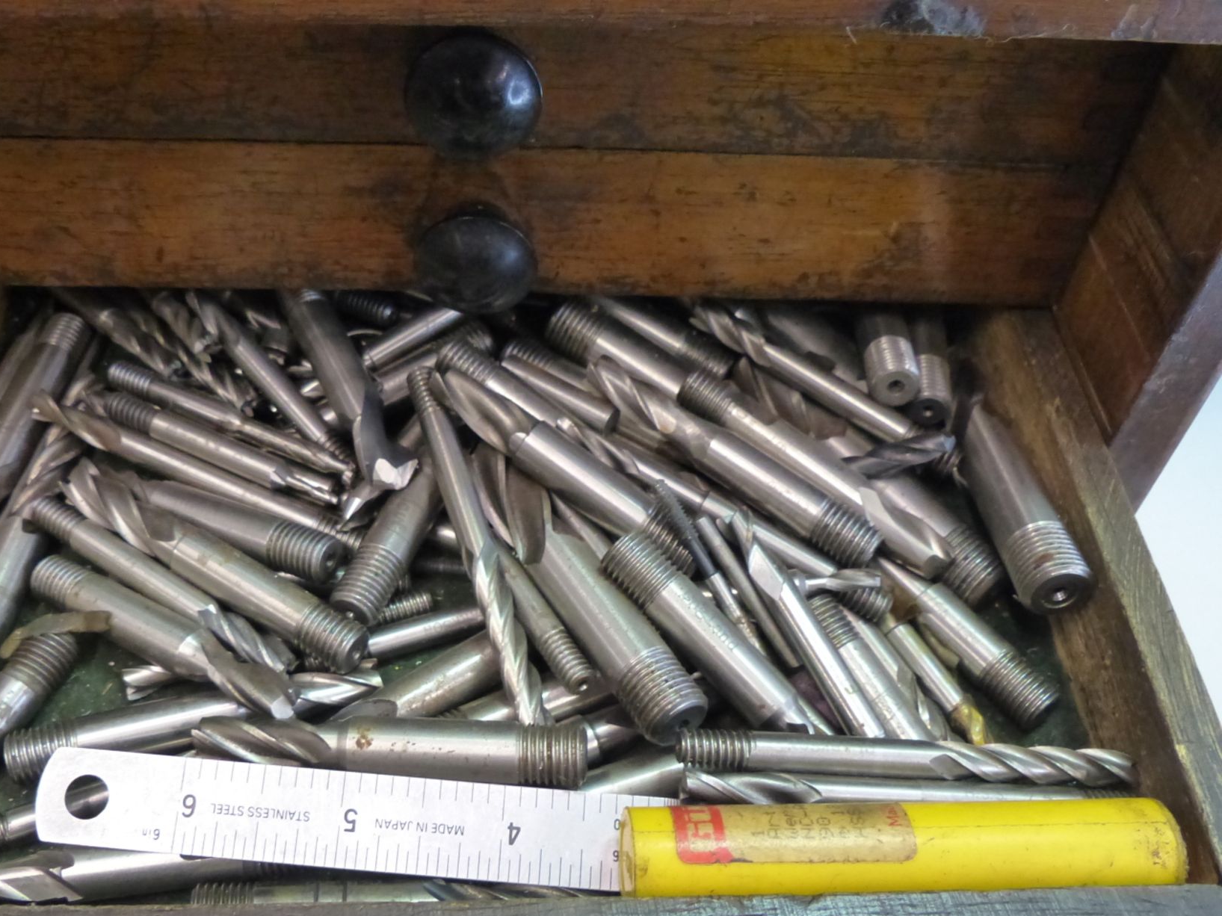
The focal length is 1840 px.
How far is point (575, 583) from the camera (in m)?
0.32
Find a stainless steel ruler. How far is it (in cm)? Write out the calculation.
Location: (338, 821)
Edges: (37, 795), (666, 804)
Span in pixels = √((666 - 37)² + (804 - 795)²) = 629 px
Physical span ≈ 9.8 cm
Depth = focal length · physical span / span in pixels = 1840 · 9.8 / 629 = 28.7 cm
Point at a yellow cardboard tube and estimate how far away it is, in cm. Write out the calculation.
Location: (895, 846)
Edges: (619, 851), (1179, 843)
Span in pixels = √((1179 - 619)² + (851 - 843)²) = 560 px
Physical span ≈ 8.5 cm
Depth = focal length · physical span / span in pixels = 1840 · 8.5 / 560 = 27.9 cm
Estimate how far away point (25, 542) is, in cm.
34.0
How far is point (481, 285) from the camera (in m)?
0.33
